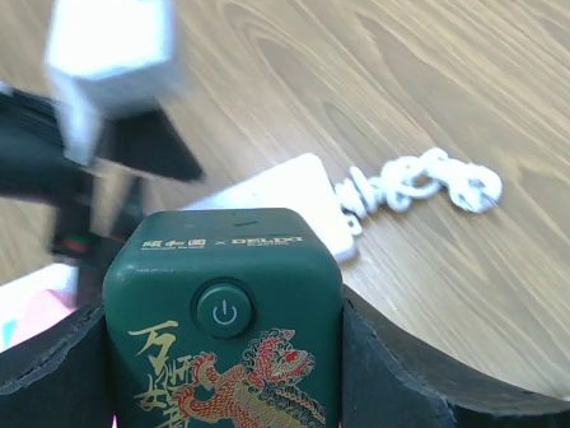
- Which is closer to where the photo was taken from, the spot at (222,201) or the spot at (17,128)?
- the spot at (17,128)
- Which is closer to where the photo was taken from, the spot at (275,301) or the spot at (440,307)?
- the spot at (275,301)
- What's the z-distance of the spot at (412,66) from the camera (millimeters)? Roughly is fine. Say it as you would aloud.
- four hundred twelve millimetres
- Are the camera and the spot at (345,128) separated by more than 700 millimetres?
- no
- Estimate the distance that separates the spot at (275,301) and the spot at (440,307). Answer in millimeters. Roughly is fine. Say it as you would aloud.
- two hundred sixty-two millimetres
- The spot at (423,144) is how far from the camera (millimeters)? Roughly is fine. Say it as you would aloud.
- three hundred ninety millimetres
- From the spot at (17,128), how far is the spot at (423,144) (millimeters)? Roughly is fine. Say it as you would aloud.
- two hundred eighty millimetres
